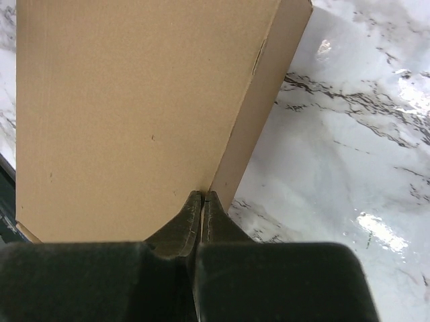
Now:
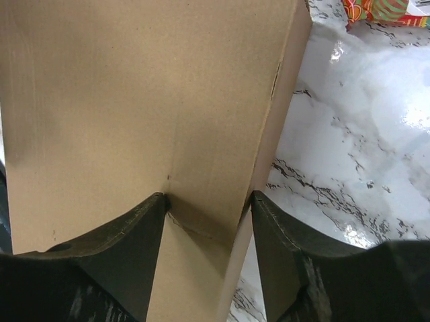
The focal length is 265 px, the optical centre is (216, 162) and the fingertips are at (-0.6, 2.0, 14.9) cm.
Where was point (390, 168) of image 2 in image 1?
[427, 50]
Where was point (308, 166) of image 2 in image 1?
[333, 74]
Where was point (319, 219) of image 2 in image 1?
[353, 130]
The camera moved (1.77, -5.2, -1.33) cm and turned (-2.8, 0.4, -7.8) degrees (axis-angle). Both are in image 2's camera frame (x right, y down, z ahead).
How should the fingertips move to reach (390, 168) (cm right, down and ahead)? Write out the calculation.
In image 1: (427, 50)
Lens distortion: small
With the camera's turn undone = (427, 50) rotated by (2.8, -0.4, 7.8) degrees = (442, 65)
Shift in y = 65 - 168 = -103 px
Pixels from centre = 65 - 162 = -97 px
Depth = (focal length * move down - pixels from centre * move ahead) / shift = (265 * (-5.2) - (-97) * (-1.33)) / (-103) = (-1378 - 129.01) / (-103) = -1507.01 / (-103) = 14.6 cm
Right of the camera ~ 9.7 cm
Down from the camera ~ 0.4 cm
From the fingertips = (right, down, depth) - fingertips = (9.7, 0.4, 14.6) - (-0.6, 2.0, 14.9) = (10.3, -1.6, -0.3) cm
Between the fingers? no
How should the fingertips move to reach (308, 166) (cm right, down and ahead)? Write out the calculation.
In image 1: (333, 74)
Lens distortion: small
With the camera's turn undone = (333, 74) rotated by (2.8, -0.4, 7.8) degrees = (345, 77)
Shift in y = 77 - 166 = -89 px
Pixels from centre = 77 - 162 = -85 px
Depth = (focal length * move down - pixels from centre * move ahead) / shift = (265 * (-5.2) - (-85) * (-1.33)) / (-89) = (-1378 - 113.05) / (-89) = -1491.05 / (-89) = 16.8 cm
Right of the camera = (x - centre x) * depth / focal length = (308 - 216) * 16.8 / 265 = 5.8 cm
Down from the camera = (y - centre y) * depth / focal length = (166 - 162) * 16.8 / 265 = 0.3 cm
From the fingertips = (right, down, depth) - fingertips = (5.8, 0.3, 16.8) - (-0.6, 2.0, 14.9) = (6.4, -1.7, 1.9) cm
Between the fingers? no
